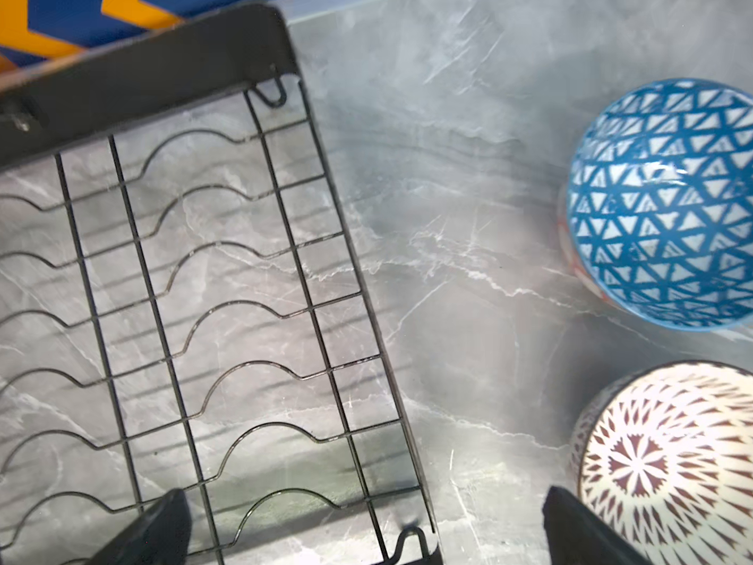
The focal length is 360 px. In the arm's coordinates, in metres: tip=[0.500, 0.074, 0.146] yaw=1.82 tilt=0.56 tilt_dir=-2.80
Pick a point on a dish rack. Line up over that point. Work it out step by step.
Dish rack: pixel (125, 340)
Spot straight below the gripper: (375, 408)
Error right in the picture ≈ -0.159 m
Error up in the picture ≈ 0.041 m
Picture right, in the arm's axes = (cos(yaw), sin(yaw)) = (cos(1.82), sin(1.82)) = (-0.247, 0.969)
Picture up, in the arm's axes = (-sin(yaw), cos(yaw)) = (-0.969, -0.247)
Move = error right × picture right + error up × picture up = -0.159 × (-0.247, 0.969) + 0.041 × (-0.969, -0.247) = (0.000, -0.164) m
Goal = tip + move = (0.500, 0.074) + (0.000, -0.164) = (0.500, -0.090) m
Length of the move = √(0.000² + (-0.164)²) = 0.164 m
Lined up already (within 0.02 m)? 0.164 ≥ 0.02, so no
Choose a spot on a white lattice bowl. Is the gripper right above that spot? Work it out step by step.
White lattice bowl: pixel (706, 473)
Spot straight below the gripper: (375, 408)
Error right in the picture ≈ 0.184 m
Error up in the picture ≈ -0.029 m
Picture right, in the arm's axes = (cos(yaw), sin(yaw)) = (cos(1.82), sin(1.82)) = (-0.247, 0.969)
Picture up, in the arm's axes = (-sin(yaw), cos(yaw)) = (-0.969, -0.247)
Move = error right × picture right + error up × picture up = 0.184 × (-0.247, 0.969) + (-0.029) × (-0.969, -0.247) = (-0.017, 0.185) m
Goal = tip + move = (0.500, 0.074) + (-0.017, 0.185) = (0.483, 0.259) m
Length of the move = √((-0.017)² + 0.185²) = 0.186 m
Lined up (within 0.02 m)? 0.186 ≥ 0.02, so no
